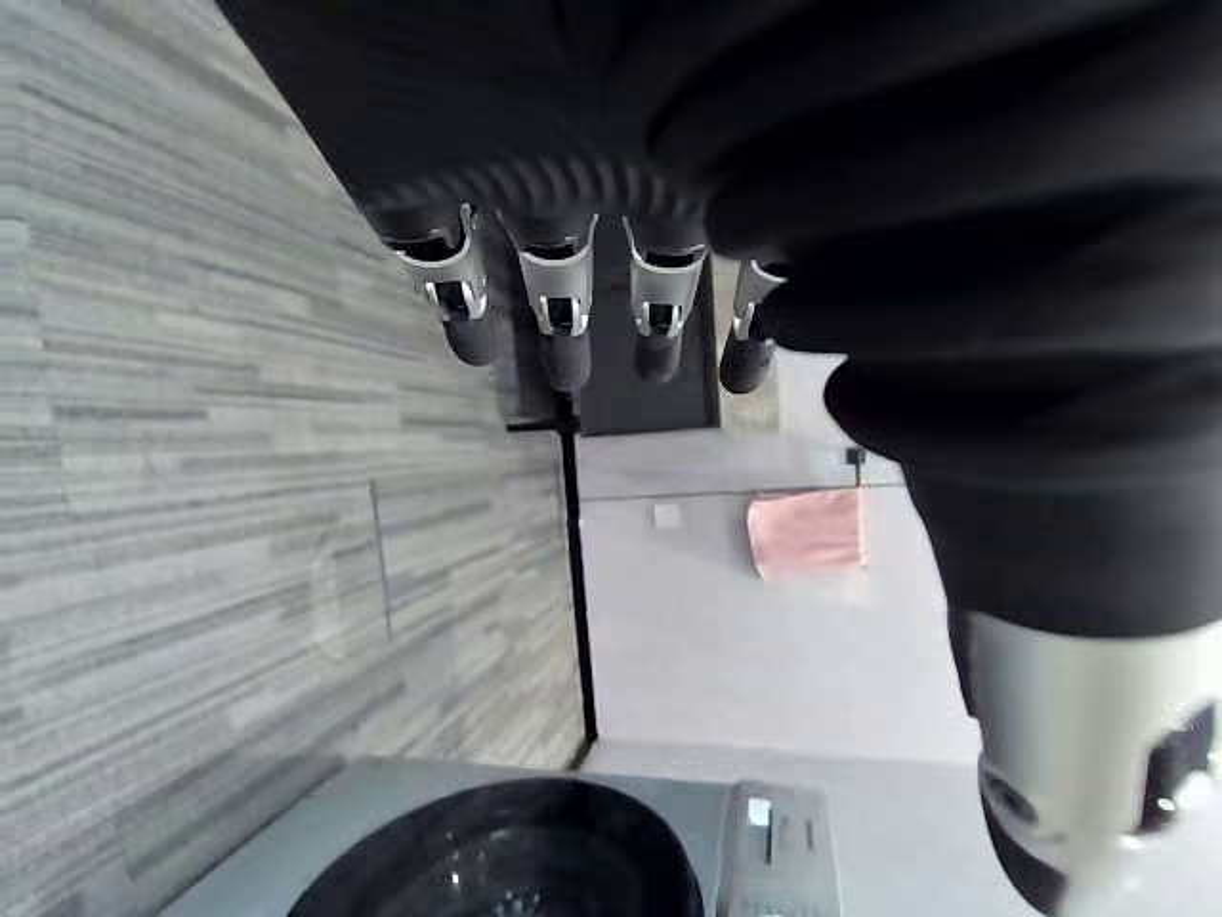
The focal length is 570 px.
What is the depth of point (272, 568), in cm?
81.0
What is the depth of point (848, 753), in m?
1.823
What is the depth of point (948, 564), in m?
0.069
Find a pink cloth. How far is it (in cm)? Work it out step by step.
Pixel: (812, 530)
Edges: (751, 542), (861, 527)
Size in the image = √((861 - 751)² + (542 - 527)²) = 111 px
True size ≈ 33.5 cm
Distance = focal length · true size / size in the image = 570 · 33.5 / 111 = 172.0 cm
